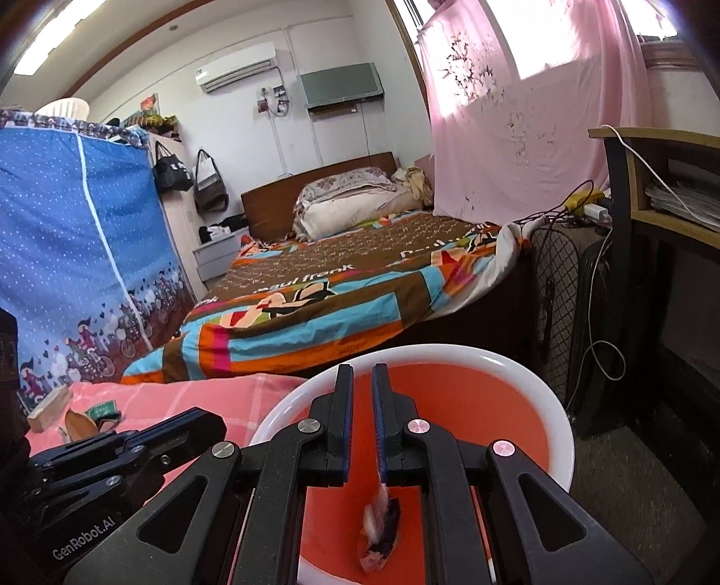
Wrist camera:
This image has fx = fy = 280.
* **point 482,173 camera depth (millimetres):** 1133
* **point 258,112 depth from viewpoint (millimetres):** 2030
* **more remote of point 536,415 and point 495,435:** point 495,435
